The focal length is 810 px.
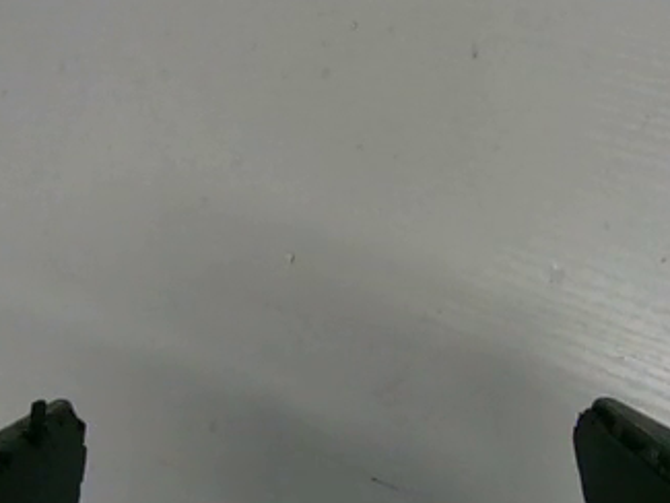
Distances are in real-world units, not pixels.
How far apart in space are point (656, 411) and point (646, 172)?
0.248 ft

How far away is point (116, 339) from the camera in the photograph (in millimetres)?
290

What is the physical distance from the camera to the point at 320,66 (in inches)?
11.40

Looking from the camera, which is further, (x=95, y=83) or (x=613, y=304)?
(x=95, y=83)

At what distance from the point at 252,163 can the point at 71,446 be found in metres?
0.164

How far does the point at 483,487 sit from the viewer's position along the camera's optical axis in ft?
0.839

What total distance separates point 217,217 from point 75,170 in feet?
0.197

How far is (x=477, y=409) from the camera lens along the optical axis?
260mm

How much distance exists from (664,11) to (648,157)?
0.161 ft

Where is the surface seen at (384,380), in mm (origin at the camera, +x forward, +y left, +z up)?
(268, -16, -43)

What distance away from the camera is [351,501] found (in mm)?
264

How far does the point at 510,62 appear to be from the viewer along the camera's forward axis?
0.276m

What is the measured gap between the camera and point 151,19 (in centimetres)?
30.7

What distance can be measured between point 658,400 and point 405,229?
97 millimetres

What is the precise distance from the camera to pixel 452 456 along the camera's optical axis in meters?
0.260

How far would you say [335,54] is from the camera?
11.39 inches

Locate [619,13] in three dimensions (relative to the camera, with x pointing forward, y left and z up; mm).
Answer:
(270, -93, 78)

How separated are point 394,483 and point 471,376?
0.141 ft

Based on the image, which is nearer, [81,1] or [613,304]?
[613,304]

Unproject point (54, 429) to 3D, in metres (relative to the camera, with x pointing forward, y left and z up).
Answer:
(0.131, 0.046, -0.029)
